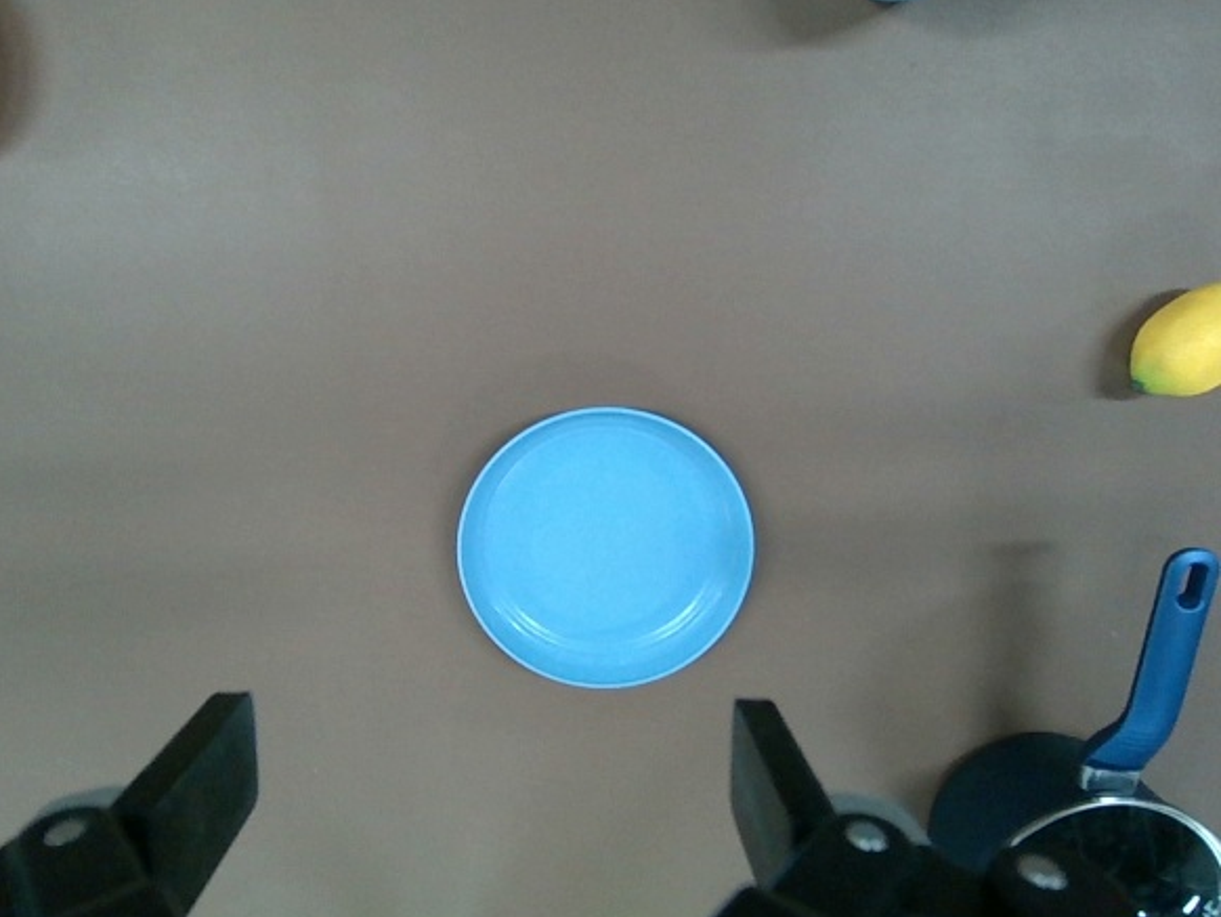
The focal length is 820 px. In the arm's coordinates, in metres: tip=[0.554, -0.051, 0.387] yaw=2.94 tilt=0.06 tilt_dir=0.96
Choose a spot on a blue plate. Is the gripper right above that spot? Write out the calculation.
Blue plate: at (607, 529)
Spot straight below the gripper: (547, 411)
Offset right in the image ≈ 0.039 m
Offset up in the image ≈ -0.082 m
Image right, in the arm's axes = (cos(yaw), sin(yaw)) = (cos(2.94), sin(2.94)) = (-0.980, 0.200)
Image up, in the arm's axes = (-sin(yaw), cos(yaw)) = (-0.200, -0.980)
Move = offset right * image right + offset up * image up = 0.039 * (-0.980, 0.200) + (-0.082) * (-0.200, -0.980) = (-0.022, 0.088) m
New position = tip + move = (0.554, -0.051) + (-0.022, 0.088) = (0.532, 0.037) m
Distance to move = sqrt((-0.022)^2 + 0.088^2) = 0.091 m
Lined up (within 0.02 m)? 0.091 >= 0.02, so no
